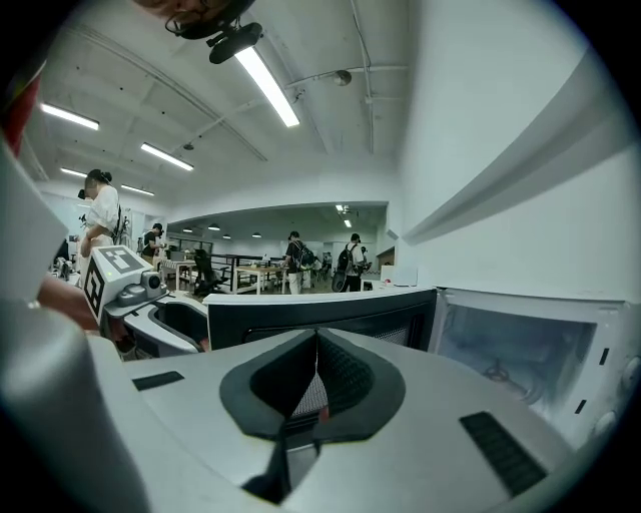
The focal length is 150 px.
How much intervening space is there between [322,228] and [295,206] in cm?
184.6

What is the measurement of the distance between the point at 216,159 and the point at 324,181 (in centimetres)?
299.8

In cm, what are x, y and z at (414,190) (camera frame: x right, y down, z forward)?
(109.6, -71.9, 150.1)

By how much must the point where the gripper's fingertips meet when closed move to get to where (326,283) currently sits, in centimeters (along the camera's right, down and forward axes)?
(25.0, 91.9, 481.0)

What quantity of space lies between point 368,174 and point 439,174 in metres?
1.799

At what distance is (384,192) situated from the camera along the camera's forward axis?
2.375m

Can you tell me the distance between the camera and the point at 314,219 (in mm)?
4771

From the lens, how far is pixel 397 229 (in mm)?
2287

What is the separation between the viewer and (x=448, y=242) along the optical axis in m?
1.047

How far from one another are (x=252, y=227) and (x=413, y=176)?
4677 mm

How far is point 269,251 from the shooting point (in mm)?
4787

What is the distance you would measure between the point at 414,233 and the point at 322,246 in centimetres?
331.6

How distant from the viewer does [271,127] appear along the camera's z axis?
2.161 m

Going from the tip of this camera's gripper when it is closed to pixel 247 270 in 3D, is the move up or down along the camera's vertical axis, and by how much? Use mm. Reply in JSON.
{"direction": "down", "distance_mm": 304}

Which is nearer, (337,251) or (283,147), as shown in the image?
(283,147)

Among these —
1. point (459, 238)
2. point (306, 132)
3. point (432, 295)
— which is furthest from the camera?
point (306, 132)

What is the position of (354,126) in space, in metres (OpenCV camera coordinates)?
(0.570, -2.038, 1.989)

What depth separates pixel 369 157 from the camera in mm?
2459

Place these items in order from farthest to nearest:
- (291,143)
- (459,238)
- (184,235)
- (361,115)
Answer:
1. (184,235)
2. (291,143)
3. (361,115)
4. (459,238)

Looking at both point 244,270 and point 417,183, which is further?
point 244,270

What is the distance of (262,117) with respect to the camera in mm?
1916

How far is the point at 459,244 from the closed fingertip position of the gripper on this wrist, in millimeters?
1304

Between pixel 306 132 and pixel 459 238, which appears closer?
pixel 459 238

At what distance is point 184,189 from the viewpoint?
4231 millimetres

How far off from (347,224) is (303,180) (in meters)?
2.123

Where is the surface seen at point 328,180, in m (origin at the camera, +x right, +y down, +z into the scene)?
(0.178, -1.370, 2.696)

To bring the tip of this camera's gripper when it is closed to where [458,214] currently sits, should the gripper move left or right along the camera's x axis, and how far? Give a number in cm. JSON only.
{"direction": "right", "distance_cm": 105.3}
